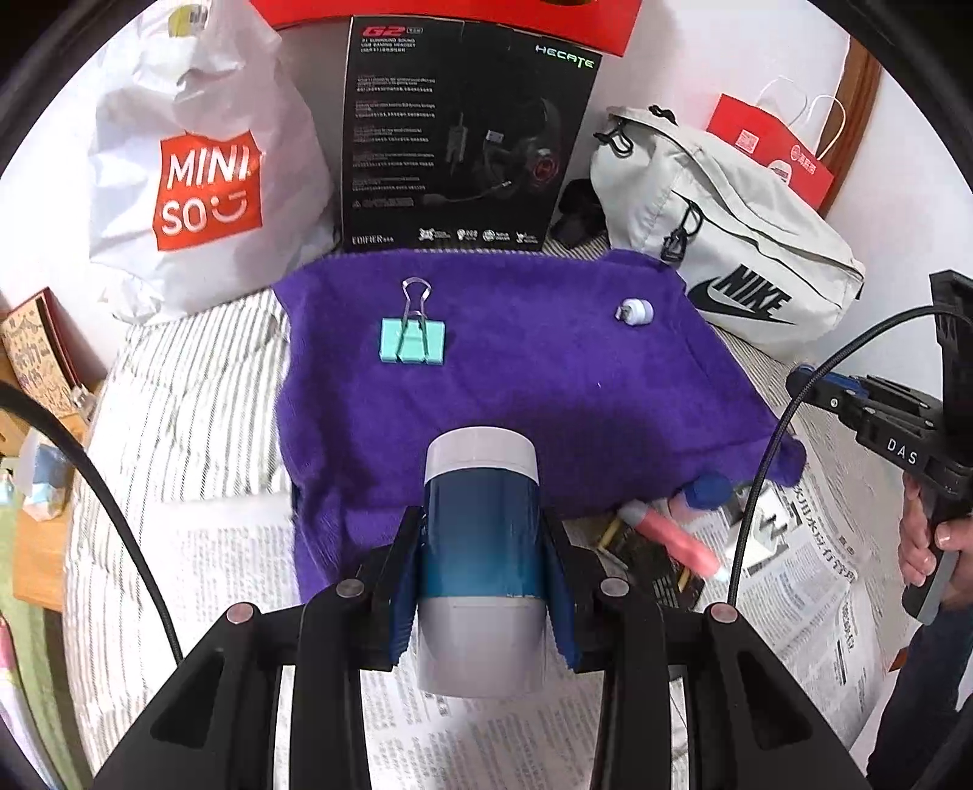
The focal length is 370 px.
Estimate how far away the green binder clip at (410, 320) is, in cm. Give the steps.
Physical size ~ 3.5 cm
Opposite edges: (382, 319), (434, 321)
Size in pixels = sqrt((434 - 382)**2 + (321 - 319)**2) = 52 px
Distance = focal length * physical size / size in pixels = 370 * 3.5 / 52 = 24.9 cm
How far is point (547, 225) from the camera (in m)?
0.345
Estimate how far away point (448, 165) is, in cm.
26.8
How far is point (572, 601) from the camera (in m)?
0.072
